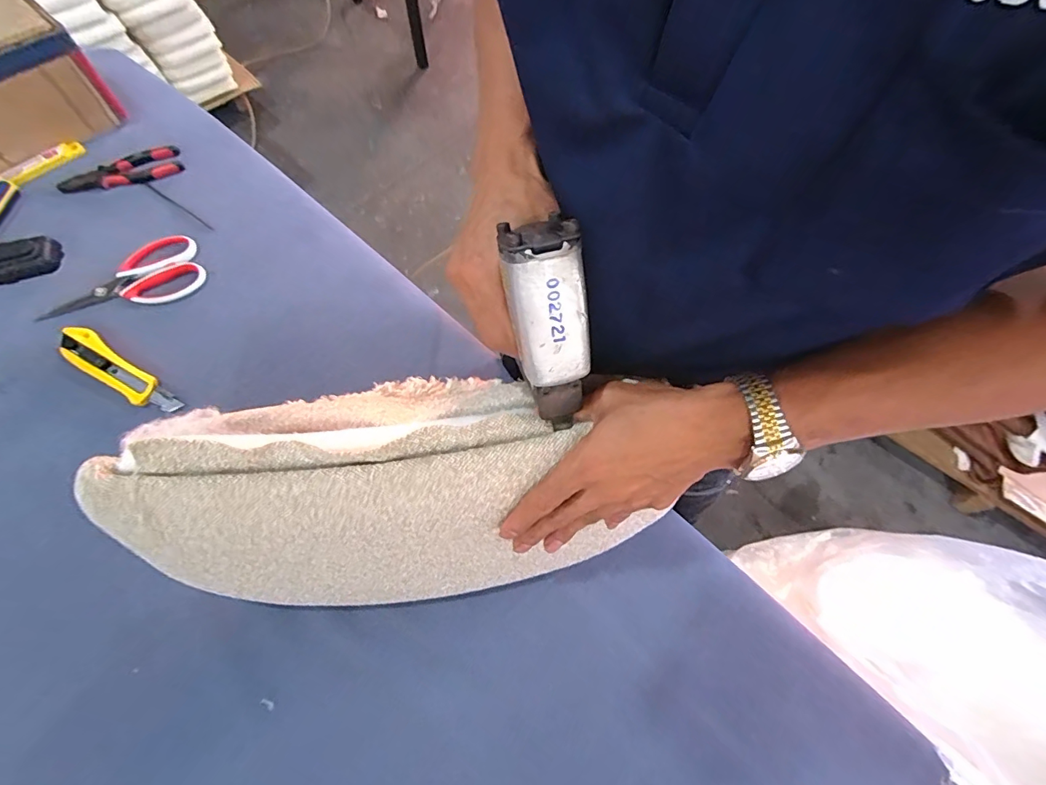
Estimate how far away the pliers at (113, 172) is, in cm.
66.1
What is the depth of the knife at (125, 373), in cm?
52.3
